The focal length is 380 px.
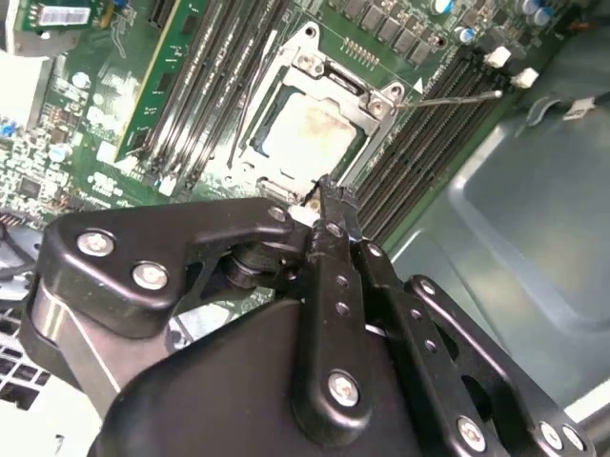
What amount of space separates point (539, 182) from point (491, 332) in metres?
0.08

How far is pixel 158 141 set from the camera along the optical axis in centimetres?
21.4

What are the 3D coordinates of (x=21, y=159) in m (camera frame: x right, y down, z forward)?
(-0.166, -0.040, 0.220)

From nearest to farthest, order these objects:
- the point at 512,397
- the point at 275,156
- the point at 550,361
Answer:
1. the point at 512,397
2. the point at 550,361
3. the point at 275,156

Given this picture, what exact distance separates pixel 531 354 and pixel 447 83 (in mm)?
143

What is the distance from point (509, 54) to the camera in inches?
7.30

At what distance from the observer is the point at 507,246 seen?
7.01 inches

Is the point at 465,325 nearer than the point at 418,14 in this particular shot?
Yes

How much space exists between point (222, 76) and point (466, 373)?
17.8 centimetres

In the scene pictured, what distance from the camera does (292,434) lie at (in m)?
0.06

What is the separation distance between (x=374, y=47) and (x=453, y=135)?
2.74 inches

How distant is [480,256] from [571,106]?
0.08m

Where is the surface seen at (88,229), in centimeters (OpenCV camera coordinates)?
(-4.1, 0.1, 7.1)

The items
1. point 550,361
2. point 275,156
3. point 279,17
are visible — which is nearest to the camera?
point 550,361

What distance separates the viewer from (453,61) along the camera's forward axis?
0.20 meters

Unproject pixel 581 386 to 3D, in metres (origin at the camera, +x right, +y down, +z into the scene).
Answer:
(0.086, 0.049, 0.116)

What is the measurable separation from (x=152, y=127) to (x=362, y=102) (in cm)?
11.6

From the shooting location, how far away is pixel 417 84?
0.21 meters

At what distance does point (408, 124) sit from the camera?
217 mm

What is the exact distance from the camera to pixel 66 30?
0.515ft

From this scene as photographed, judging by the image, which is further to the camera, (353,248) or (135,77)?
(135,77)

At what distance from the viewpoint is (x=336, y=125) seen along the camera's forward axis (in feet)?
0.69

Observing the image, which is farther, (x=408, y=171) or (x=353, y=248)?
(x=408, y=171)
